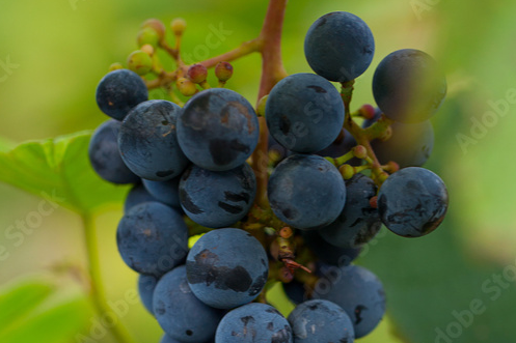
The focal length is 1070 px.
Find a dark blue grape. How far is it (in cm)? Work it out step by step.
Pixel: (218, 130)
Endpoints: (218, 88), (218, 170)
Size in pixels = 170 - 88 = 82 px
Actual size: about 1.5 cm
Depth = focal length * actual size / size in pixels = 1070 * 1.5 / 82 = 19.6 cm
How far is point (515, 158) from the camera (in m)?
0.135
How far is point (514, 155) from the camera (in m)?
0.135
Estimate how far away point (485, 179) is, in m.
0.135
